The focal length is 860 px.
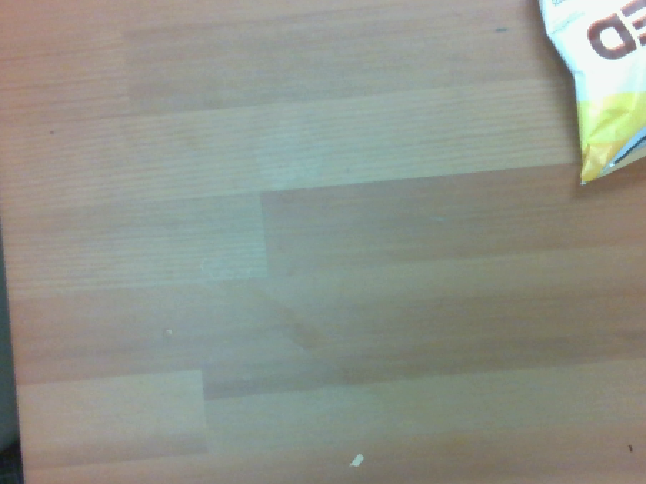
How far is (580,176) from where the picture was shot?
1.417ft

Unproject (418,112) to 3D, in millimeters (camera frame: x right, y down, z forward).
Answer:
(48, -66, 436)

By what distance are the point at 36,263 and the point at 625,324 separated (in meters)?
0.296

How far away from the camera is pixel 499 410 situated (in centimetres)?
43.1

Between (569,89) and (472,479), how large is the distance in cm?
20.1

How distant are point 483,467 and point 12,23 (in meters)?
0.325

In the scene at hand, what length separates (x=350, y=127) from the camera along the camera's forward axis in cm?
43.8

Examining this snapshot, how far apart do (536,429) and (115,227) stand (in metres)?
0.234

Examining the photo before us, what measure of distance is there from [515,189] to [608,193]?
0.046m

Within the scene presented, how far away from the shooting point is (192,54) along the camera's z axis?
44.2cm

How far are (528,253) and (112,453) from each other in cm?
23.1

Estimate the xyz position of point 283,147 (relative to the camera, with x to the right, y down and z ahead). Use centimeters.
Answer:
(-2.0, -4.8, 43.9)

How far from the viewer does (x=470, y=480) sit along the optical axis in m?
0.430

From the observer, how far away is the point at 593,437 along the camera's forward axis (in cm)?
42.8

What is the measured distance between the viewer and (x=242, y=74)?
44.1 centimetres

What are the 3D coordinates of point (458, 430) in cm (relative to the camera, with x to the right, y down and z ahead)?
(6.8, 9.5, 43.1)

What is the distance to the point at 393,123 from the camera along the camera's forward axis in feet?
1.433

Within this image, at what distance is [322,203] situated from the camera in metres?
0.437
